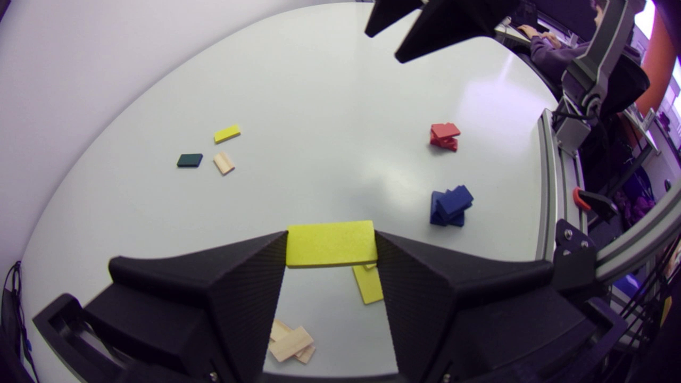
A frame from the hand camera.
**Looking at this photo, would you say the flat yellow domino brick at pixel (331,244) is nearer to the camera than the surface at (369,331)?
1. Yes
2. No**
1

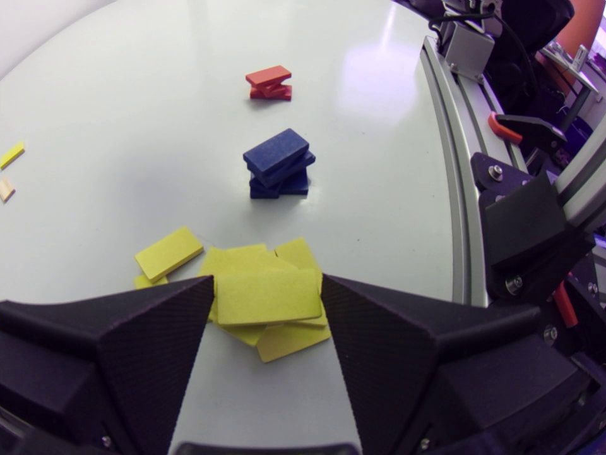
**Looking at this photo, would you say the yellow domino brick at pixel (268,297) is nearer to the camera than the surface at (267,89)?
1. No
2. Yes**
2

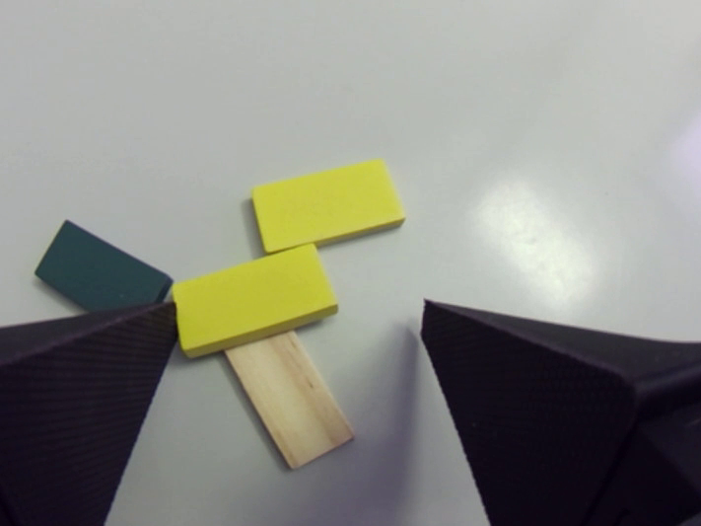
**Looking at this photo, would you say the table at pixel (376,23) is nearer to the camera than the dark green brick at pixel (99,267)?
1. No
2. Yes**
1

